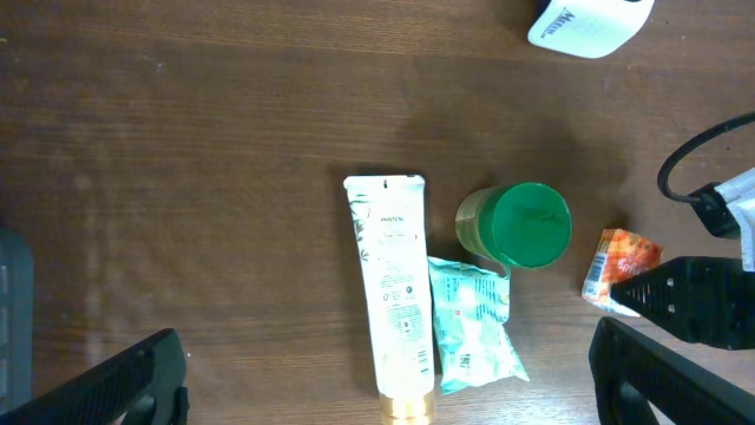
Query: Which direction, right or left, in the image should the barcode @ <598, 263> be carried to place it onto the white tube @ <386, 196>?
Result: left
Query: To tap the green-lidded jar on the edge farthest from the gripper, which edge should the gripper aim for, right or left as seen by the camera?
Result: right
Query: In the picture, if the barcode slid a little to the right, would the sideways gap between the barcode and the white tube widen?
Result: yes
Query: Would the test x > width / 2 evaluate to true for the green-lidded jar?
Result: yes
Query: Which way does the orange-red packet @ <628, 254> slide in the picture if it's pulled away from the gold cap @ <415, 407>, left or right?
Result: right
Query: Reading this image like a line of English text, which would you reach first, the gold cap @ <415, 407> or the orange-red packet @ <628, 254>?
Result: the gold cap
